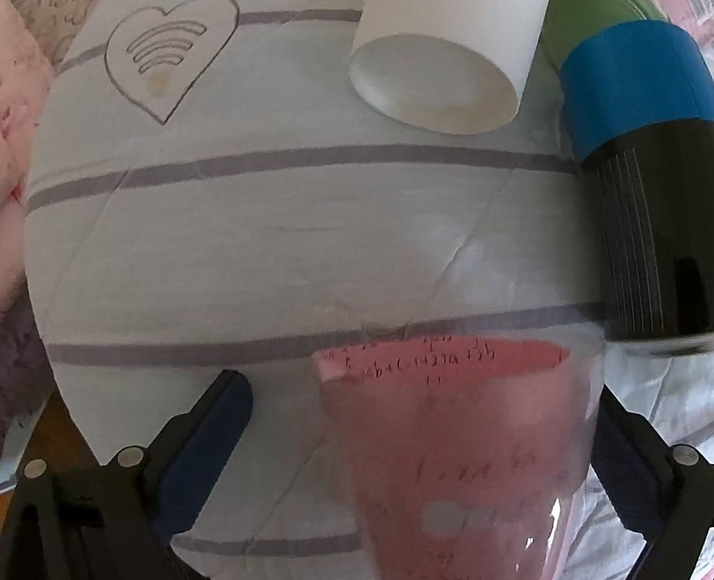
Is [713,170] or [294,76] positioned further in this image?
[294,76]

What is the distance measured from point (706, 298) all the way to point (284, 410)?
12.9cm

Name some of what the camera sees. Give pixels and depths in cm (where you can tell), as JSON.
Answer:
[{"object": "blue band", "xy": [646, 82]}, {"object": "white paper cup", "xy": [454, 28], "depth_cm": 8.2}, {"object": "pink cup", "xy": [454, 480], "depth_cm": 6.6}]

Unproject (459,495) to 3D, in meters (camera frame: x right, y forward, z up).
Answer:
(0.018, 0.065, -0.039)

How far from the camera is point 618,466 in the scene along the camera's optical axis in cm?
7.2

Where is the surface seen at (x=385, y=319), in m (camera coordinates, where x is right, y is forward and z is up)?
(0.009, 0.121, -0.009)

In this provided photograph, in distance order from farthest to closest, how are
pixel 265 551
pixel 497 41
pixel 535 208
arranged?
1. pixel 535 208
2. pixel 265 551
3. pixel 497 41

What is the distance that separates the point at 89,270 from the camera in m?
0.12

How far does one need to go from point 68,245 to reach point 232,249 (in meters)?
0.07

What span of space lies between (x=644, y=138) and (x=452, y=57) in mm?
64

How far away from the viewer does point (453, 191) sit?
12.7 cm

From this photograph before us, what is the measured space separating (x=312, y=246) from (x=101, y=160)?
0.294 feet

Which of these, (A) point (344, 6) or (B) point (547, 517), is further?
(A) point (344, 6)

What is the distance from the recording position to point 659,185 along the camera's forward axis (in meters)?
0.09

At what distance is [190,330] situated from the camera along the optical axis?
0.12 meters

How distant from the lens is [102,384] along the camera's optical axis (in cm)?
11.2

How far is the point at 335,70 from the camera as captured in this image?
0.423ft

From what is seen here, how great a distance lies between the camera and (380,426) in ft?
0.23
